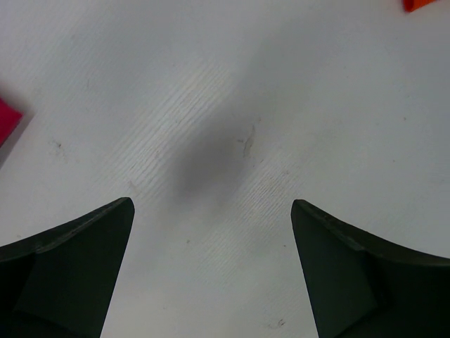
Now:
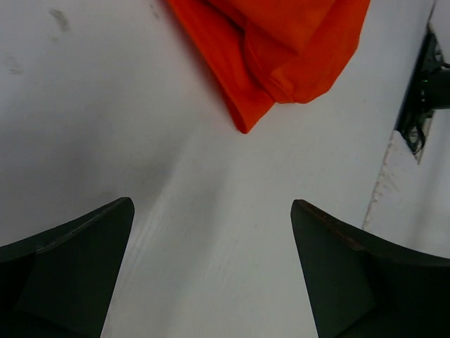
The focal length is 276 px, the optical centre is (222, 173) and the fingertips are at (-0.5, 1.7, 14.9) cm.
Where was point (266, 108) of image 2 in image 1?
out of view
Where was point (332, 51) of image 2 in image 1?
out of view
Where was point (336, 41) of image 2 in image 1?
out of view
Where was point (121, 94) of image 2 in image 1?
out of view
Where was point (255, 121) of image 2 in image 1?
[429, 1]
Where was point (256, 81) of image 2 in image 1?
out of view
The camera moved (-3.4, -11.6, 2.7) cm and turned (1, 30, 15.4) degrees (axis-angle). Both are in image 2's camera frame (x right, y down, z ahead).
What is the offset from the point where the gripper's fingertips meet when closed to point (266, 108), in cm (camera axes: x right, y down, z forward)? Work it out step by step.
Same point in image 1: out of view, so can't triangulate
Depth by eye: about 23.7 cm
Right of the camera = (x - centre x) * depth / focal length = (266 - 222) * 23.7 / 276 = 3.8 cm
Down from the camera = (y - centre y) * depth / focal length = (108 - 173) * 23.7 / 276 = -5.6 cm
Offset = (right, down, depth) - fingertips = (3.8, -5.6, 23.7) - (-0.5, 1.7, 14.9) = (4.3, -7.3, 8.8) cm
Between the fingers? no
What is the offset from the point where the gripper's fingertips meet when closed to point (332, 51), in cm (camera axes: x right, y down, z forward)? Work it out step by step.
Same point in image 1: out of view, so can't triangulate
Depth by eye: about 23.1 cm
Right of the camera: about 9.4 cm
Down from the camera: about -10.4 cm
Offset = (right, down, depth) - fingertips = (9.4, -10.4, 23.1) - (-0.5, 1.7, 14.9) = (9.9, -12.1, 8.2) cm
Between the fingers? no
